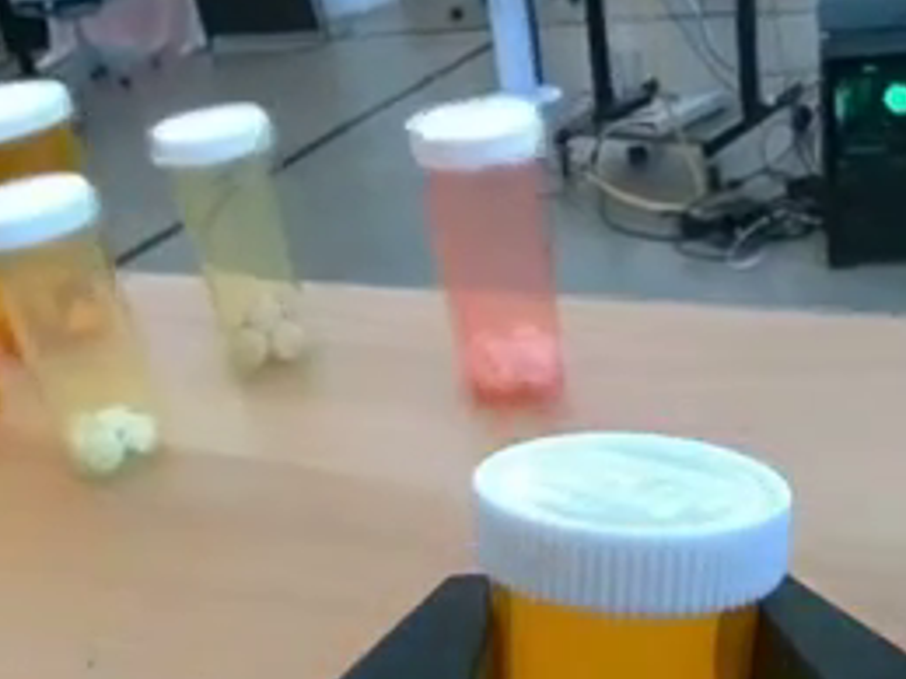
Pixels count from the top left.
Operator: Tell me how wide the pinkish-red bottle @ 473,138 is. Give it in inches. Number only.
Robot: 1.0
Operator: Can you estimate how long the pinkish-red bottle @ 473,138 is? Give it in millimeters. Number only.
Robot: 66
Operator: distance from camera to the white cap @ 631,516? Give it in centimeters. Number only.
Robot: 9.2
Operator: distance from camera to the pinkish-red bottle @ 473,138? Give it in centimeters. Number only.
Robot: 22.6
